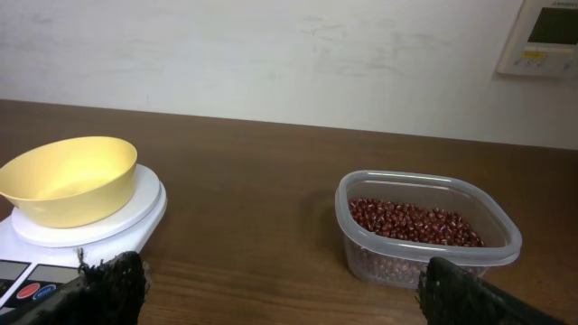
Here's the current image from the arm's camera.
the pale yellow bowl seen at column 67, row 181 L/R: Left.
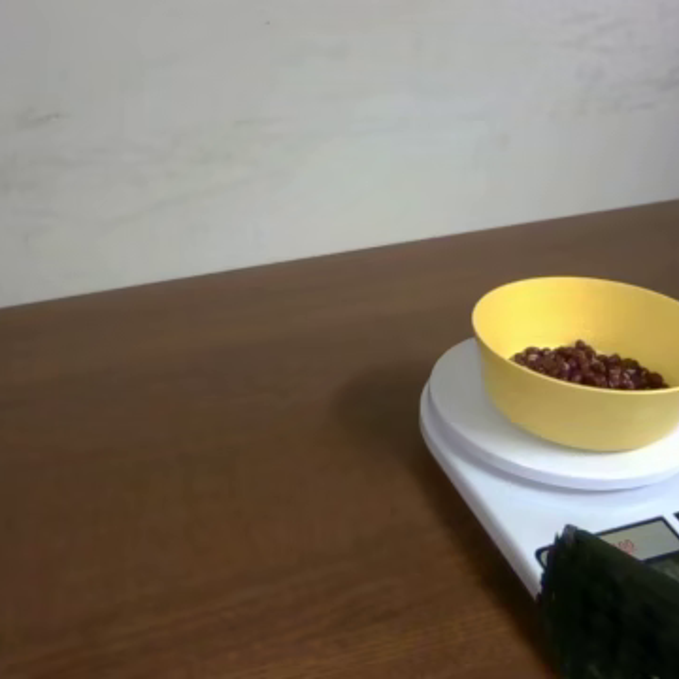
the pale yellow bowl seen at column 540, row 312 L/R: Right.
